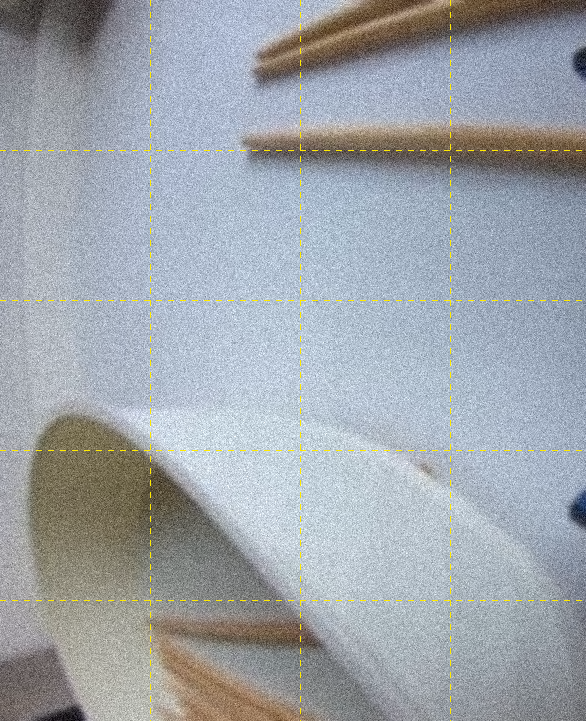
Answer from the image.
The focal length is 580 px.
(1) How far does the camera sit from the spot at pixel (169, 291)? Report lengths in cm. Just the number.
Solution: 27.1
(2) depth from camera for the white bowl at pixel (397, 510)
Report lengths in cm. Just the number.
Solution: 12.2
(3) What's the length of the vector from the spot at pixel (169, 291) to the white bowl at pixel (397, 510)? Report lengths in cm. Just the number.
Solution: 18.1
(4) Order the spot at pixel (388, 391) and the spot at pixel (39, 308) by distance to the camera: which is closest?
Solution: spot at pixel (388, 391)
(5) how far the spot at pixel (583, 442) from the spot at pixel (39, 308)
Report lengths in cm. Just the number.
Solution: 34.6
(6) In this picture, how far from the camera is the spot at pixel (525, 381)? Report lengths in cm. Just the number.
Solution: 13.8
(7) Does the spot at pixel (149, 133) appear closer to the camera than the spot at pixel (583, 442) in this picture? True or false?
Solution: False.
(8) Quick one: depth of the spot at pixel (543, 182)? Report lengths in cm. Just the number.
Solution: 12.7
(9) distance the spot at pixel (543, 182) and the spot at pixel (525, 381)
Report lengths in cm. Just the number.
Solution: 5.1
